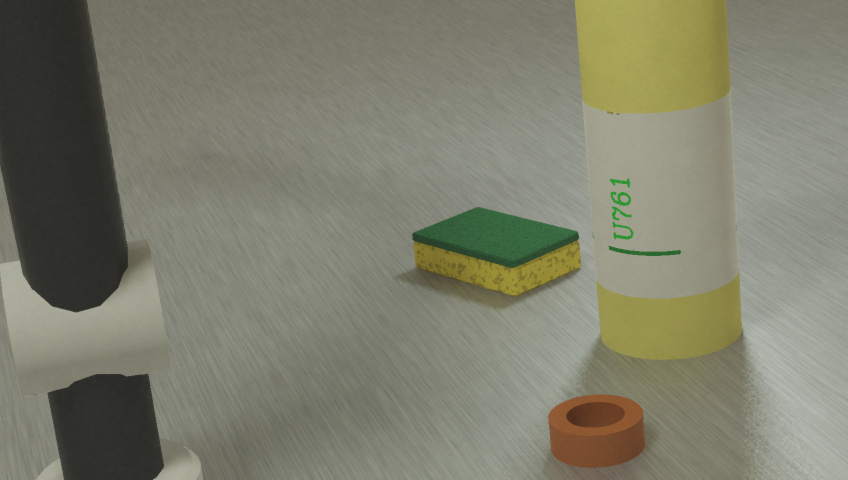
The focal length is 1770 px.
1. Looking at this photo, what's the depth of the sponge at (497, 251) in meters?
1.20 metres
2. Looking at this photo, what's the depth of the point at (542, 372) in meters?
1.07 metres
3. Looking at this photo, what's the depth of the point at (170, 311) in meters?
1.24 metres
